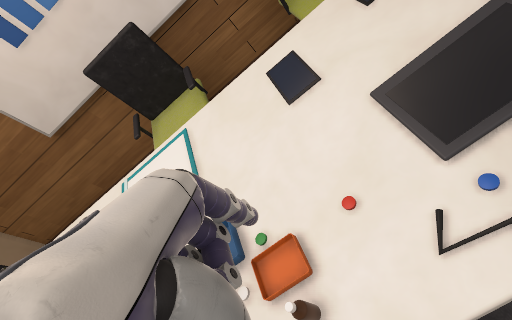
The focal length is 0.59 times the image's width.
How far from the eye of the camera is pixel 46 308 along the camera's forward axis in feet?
0.207

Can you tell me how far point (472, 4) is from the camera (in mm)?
953

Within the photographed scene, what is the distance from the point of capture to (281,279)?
34.71 inches

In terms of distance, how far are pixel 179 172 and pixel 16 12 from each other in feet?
8.409

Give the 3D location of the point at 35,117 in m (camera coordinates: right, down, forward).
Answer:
(-1.765, -0.340, 2.453)

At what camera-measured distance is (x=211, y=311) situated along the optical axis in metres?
0.093

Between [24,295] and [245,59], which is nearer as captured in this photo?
[24,295]

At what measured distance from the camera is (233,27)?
253.7 centimetres

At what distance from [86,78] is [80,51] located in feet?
0.700

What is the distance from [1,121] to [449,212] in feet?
10.069

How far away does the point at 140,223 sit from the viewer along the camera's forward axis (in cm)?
9.6

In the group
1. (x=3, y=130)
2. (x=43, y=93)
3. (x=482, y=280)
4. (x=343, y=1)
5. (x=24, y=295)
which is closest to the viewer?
(x=24, y=295)

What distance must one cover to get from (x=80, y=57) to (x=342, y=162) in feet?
7.174

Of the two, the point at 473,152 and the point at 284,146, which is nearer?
the point at 473,152

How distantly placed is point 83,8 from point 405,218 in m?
2.341

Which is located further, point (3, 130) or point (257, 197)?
point (3, 130)

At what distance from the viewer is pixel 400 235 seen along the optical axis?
757mm

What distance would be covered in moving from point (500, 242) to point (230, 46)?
241.5cm

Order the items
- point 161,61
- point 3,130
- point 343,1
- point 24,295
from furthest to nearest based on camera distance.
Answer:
point 3,130, point 161,61, point 343,1, point 24,295

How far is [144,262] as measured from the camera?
8.6 cm

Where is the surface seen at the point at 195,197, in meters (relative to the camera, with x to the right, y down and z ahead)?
(-0.025, 0.016, 0.129)

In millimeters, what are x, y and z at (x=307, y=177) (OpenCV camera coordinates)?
(169, 57, 1003)

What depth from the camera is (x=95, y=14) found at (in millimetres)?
2122
